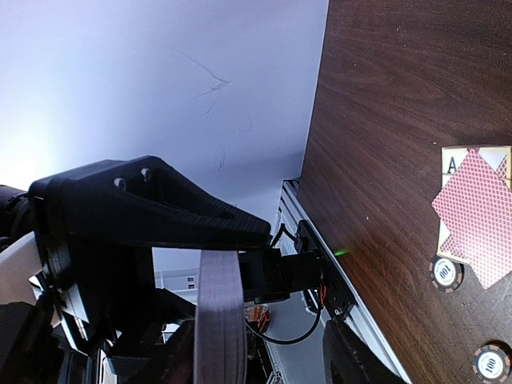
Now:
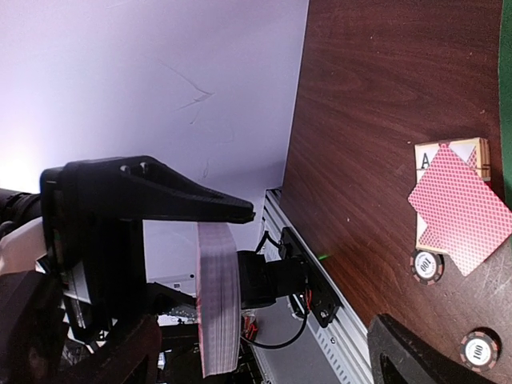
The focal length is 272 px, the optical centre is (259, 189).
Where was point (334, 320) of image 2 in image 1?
[347, 318]
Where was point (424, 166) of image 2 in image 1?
[450, 170]
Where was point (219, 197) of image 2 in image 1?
moved
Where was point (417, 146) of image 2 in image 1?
[444, 149]
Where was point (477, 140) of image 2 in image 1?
[508, 148]
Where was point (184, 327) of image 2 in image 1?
moved
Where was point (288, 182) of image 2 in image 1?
[306, 174]
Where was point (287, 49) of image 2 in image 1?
[307, 37]
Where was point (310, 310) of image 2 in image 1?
[324, 305]
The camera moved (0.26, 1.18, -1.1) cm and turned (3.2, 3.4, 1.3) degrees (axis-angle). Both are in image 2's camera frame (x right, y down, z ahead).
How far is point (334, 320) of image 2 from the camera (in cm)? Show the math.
In image 1: (347, 318)
Lens distortion: too large to triangulate
Depth ≈ 37.2 cm
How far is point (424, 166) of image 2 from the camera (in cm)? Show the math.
In image 1: (450, 170)
Lens distortion: too large to triangulate
Depth ≈ 20.0 cm
